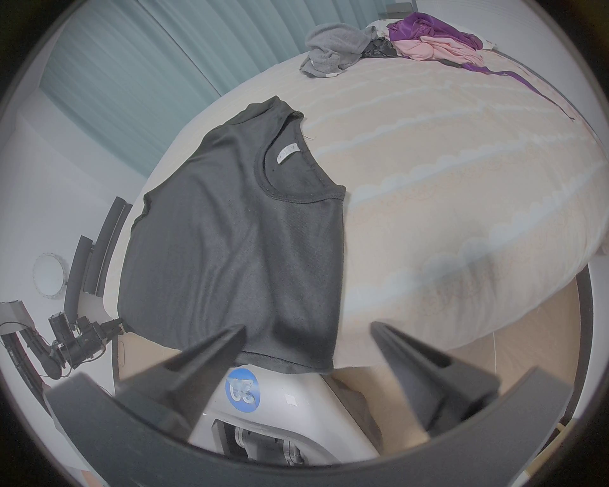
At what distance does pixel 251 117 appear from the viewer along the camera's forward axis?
0.939 ft

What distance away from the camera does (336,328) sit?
0.100m

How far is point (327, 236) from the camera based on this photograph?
12.2 centimetres

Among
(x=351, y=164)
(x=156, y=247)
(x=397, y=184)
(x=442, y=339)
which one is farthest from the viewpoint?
(x=156, y=247)

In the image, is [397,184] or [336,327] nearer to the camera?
[336,327]

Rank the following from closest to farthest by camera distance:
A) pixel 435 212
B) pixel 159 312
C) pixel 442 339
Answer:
pixel 442 339 → pixel 435 212 → pixel 159 312

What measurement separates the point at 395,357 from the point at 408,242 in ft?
0.240

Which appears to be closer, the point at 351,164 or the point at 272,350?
the point at 272,350

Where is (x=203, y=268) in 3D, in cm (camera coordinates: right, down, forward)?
(-11.2, 2.7, 16.5)

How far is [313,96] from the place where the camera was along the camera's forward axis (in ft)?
0.795

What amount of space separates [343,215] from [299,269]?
55 mm

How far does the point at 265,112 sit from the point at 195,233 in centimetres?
27.4

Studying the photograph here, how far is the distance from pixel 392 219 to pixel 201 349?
14.3 centimetres

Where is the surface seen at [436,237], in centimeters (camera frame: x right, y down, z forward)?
(9.1, -0.4, 9.4)

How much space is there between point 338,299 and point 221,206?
179 millimetres

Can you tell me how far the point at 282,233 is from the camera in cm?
13.9

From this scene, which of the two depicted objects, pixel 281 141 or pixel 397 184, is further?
pixel 281 141

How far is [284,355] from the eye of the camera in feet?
0.347

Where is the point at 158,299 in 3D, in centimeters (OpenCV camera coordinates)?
(-21.8, 8.3, 18.8)

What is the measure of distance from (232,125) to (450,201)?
16.04 inches

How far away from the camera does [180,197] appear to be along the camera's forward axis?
27.6 cm

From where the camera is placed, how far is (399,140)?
0.135 meters

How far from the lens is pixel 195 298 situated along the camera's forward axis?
0.507ft
